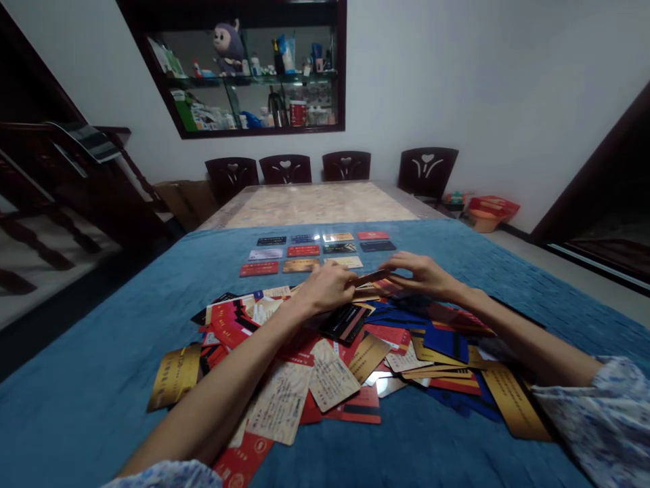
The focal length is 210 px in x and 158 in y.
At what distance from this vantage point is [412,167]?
1.777 m

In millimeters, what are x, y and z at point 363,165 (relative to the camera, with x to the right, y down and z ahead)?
(326, -886, 1823)

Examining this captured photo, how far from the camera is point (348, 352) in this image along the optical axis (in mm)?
291

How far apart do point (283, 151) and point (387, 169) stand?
889 millimetres

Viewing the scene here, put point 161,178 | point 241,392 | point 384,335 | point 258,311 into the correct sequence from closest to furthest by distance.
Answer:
point 241,392 < point 384,335 < point 258,311 < point 161,178

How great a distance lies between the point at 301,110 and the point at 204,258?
1.701 m

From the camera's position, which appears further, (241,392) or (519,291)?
(519,291)

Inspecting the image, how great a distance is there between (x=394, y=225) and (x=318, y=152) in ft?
4.608

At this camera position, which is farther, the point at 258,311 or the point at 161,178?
the point at 161,178

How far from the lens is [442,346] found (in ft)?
0.954

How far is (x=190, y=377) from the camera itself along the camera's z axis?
10.74 inches

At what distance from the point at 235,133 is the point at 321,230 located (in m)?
1.624

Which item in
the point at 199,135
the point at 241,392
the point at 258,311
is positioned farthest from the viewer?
the point at 199,135

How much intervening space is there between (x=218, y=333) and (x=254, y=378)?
5.26 inches

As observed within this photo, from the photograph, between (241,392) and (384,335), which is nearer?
(241,392)

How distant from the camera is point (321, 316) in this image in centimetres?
34.6

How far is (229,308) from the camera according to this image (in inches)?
15.11

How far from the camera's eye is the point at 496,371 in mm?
271

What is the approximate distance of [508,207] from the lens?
1964mm

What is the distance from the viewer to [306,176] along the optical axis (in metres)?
1.814

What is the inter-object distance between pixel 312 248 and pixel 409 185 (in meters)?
1.668

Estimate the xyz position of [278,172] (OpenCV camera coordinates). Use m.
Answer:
(-0.390, -0.795, 1.786)

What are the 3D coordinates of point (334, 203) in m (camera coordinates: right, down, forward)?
(0.043, -0.245, 0.969)
